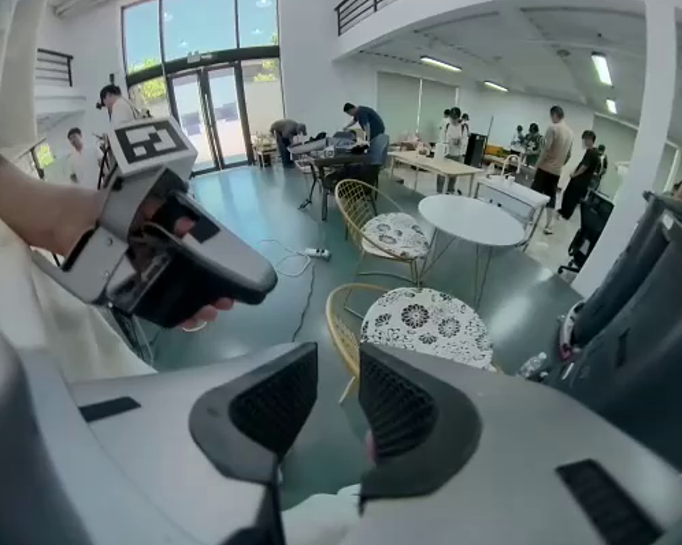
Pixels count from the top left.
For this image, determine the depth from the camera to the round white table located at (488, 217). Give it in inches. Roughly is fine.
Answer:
33 in from the camera.
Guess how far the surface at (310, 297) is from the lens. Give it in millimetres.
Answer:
1397 mm.
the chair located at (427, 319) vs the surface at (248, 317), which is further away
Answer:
My answer is the surface at (248, 317).
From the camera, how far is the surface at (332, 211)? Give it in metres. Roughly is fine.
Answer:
2.38 m, roughly.
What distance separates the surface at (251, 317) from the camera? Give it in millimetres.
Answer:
It's about 1276 mm away.
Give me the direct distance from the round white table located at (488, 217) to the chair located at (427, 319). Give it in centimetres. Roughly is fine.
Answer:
Somewhere around 59 cm.
